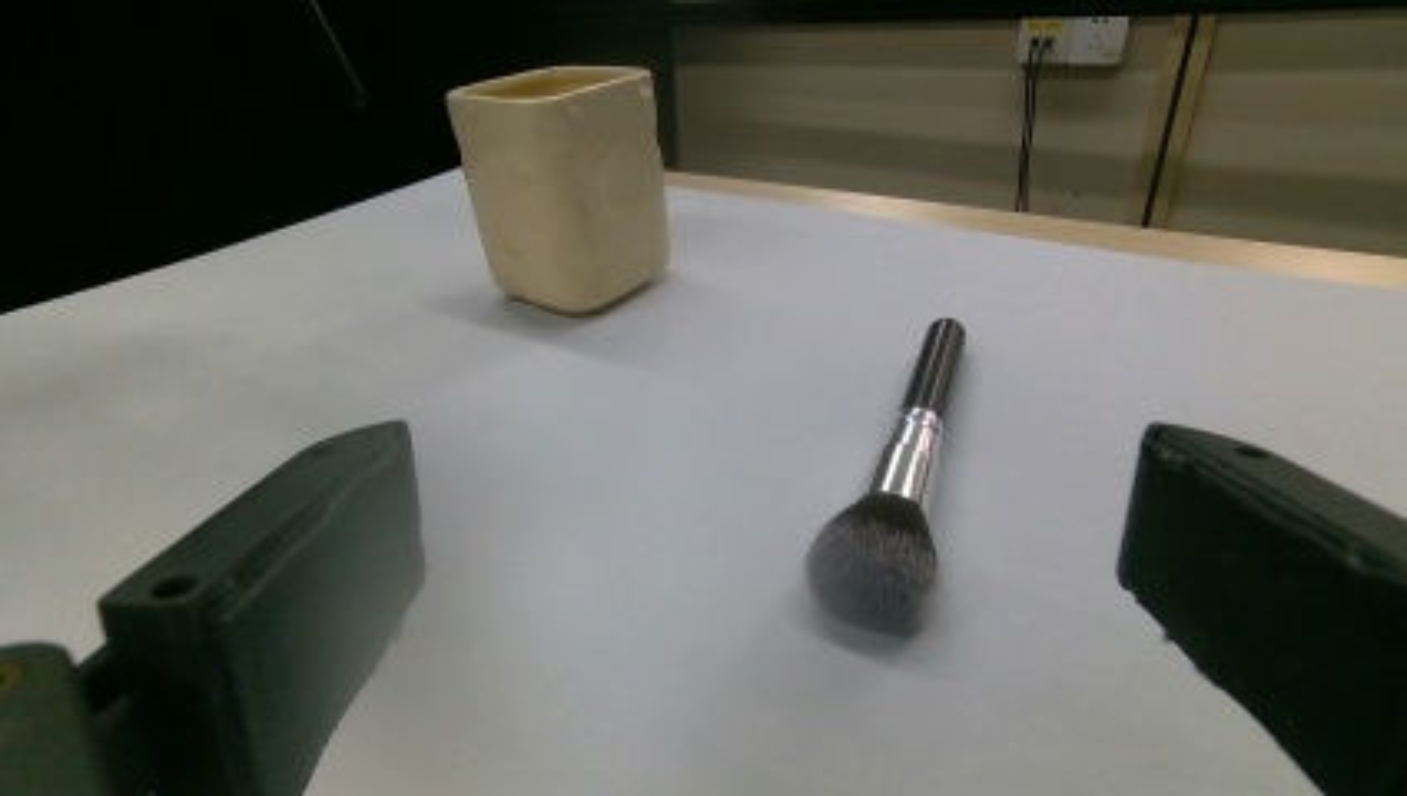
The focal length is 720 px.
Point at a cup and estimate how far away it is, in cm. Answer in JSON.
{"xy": [555, 124], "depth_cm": 31.8}
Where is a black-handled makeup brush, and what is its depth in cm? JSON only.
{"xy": [871, 558], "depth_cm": 18.4}
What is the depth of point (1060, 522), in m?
0.22
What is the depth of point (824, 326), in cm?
34.1
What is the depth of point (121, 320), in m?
0.43
